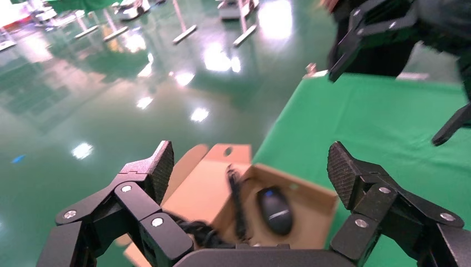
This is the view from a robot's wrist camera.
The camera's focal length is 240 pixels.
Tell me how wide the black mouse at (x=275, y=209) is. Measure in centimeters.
5.6 cm
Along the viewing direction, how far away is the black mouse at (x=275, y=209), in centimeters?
45.2 cm
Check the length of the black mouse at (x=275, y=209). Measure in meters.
0.096 m
